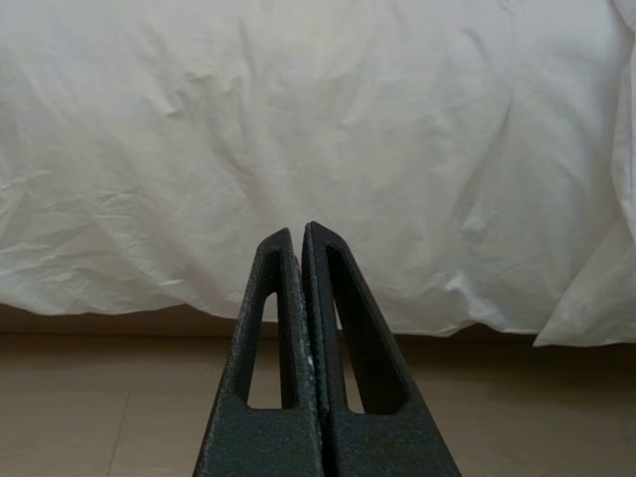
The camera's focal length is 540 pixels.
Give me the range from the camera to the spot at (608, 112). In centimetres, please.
66.9 centimetres
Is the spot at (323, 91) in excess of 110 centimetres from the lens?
Nope
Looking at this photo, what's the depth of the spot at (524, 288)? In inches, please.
29.5 inches
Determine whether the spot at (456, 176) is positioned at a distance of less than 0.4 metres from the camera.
Nope
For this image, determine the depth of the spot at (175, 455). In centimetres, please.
78.6 centimetres
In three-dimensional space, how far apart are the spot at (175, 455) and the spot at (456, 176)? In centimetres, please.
56.4 centimetres
